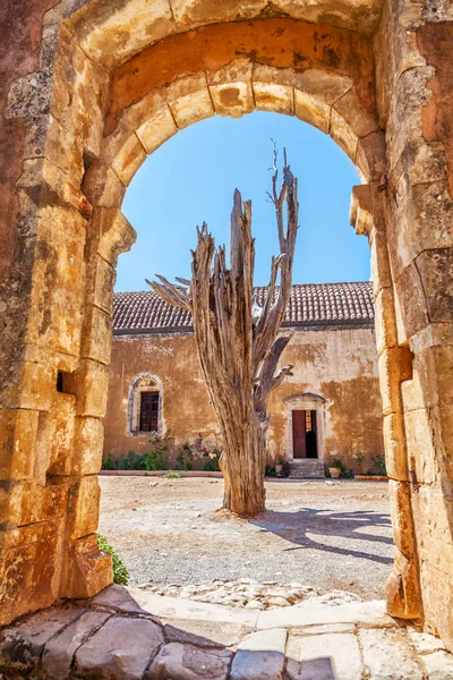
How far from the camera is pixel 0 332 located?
2.39m

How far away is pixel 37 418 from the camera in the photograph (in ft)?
7.79

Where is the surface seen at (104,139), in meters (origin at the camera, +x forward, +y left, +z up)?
(3.10, 0.86, 1.41)

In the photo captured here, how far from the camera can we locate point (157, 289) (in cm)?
777

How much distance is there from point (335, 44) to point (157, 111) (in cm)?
128

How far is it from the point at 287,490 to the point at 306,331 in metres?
6.01

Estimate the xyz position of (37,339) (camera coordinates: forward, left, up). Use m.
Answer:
(2.40, 1.03, 0.00)

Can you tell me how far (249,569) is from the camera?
4297mm

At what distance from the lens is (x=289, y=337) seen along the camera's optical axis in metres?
8.17

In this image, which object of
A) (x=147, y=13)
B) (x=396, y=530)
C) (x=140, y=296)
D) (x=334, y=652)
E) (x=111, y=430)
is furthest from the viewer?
(x=140, y=296)

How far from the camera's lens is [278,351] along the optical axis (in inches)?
309

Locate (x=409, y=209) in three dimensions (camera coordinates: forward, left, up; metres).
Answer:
(2.21, -0.92, 0.66)

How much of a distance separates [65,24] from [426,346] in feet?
9.53

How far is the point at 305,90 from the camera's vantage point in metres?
2.93

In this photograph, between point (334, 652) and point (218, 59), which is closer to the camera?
point (334, 652)

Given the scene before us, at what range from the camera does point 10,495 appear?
7.10ft

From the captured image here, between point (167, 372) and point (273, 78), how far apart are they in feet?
41.7

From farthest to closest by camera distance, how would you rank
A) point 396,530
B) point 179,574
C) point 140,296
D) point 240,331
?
point 140,296, point 240,331, point 179,574, point 396,530

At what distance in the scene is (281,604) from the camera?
10.5 ft

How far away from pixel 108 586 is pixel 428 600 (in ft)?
5.92

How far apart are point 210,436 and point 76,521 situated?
11892mm

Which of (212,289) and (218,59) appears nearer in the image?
(218,59)

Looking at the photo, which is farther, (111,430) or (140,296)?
(140,296)
